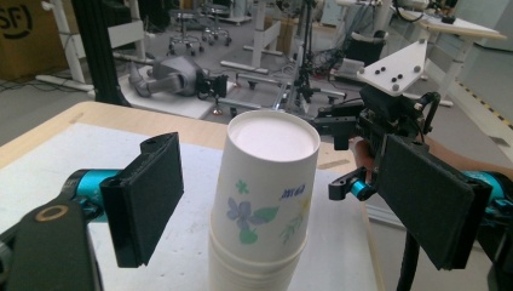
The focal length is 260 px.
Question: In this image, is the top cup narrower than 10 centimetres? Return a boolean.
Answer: True

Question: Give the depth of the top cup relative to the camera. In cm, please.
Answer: 13.6 centimetres

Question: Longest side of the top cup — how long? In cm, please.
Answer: 10.1 centimetres

